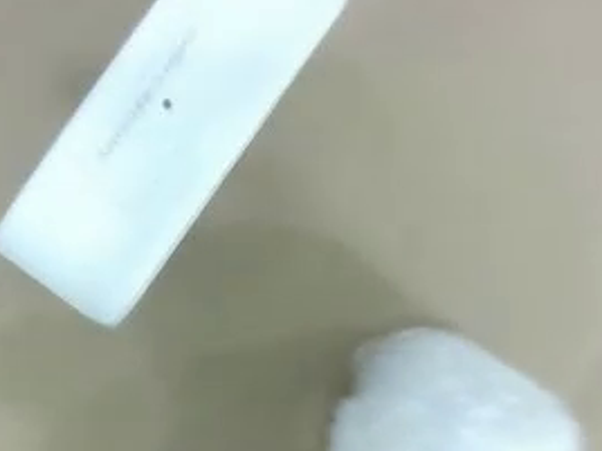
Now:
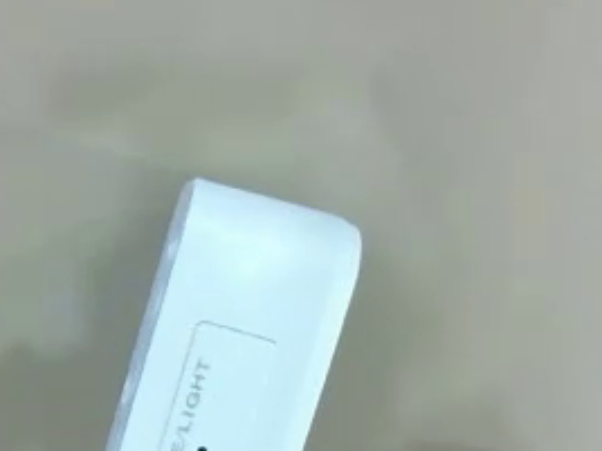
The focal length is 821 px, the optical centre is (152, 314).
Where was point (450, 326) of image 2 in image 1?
[390, 151]
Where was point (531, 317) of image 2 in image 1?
[461, 175]
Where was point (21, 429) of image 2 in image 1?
[0, 99]
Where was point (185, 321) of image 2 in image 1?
out of view
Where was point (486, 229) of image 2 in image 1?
[444, 86]
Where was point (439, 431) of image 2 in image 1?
[354, 239]
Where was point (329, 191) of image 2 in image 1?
hidden
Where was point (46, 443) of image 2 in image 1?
[16, 118]
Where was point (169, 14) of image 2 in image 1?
out of view
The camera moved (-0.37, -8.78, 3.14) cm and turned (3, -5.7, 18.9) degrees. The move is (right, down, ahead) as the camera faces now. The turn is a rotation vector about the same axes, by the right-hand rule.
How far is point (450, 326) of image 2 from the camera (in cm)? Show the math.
In image 1: (390, 151)
Lens distortion: too large to triangulate
Estimated depth ≈ 28.4 cm
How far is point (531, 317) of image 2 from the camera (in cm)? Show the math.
In image 1: (461, 175)
Lens distortion: too large to triangulate
Estimated depth ≈ 28.5 cm
